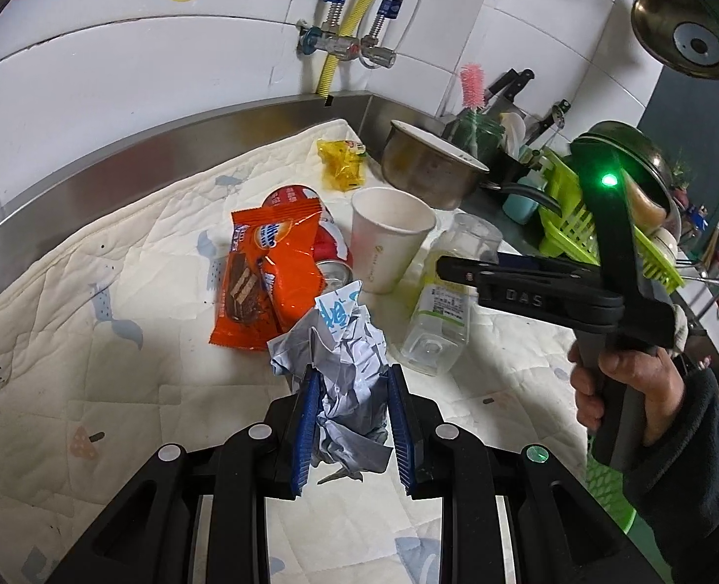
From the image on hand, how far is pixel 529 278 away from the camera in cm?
14.8

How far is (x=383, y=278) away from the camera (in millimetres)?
279

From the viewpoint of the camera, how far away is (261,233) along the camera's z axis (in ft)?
0.648

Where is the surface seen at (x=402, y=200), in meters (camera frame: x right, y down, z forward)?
(0.041, -0.087, 0.280)

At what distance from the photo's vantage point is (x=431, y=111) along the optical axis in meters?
0.540

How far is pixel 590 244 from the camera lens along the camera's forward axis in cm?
47.5

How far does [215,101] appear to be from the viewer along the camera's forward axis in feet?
0.819

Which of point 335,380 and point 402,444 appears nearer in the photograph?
point 402,444

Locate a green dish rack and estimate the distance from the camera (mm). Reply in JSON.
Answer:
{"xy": [562, 237], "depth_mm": 483}

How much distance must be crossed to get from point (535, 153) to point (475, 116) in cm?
15.4

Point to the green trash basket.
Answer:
(607, 481)

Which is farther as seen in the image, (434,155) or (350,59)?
(434,155)

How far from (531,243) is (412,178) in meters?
0.303

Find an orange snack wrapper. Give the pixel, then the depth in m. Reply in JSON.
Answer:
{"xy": [267, 283], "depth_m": 0.181}

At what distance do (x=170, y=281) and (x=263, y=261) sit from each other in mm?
115

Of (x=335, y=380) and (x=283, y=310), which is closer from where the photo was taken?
(x=335, y=380)

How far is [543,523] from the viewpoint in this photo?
4.0 cm

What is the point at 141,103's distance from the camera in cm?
17.1

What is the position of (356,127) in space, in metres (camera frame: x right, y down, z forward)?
(-0.004, -0.340, 0.567)

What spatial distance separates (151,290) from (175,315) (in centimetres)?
3.6

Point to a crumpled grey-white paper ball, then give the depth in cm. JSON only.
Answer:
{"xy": [347, 366], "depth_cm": 11.1}
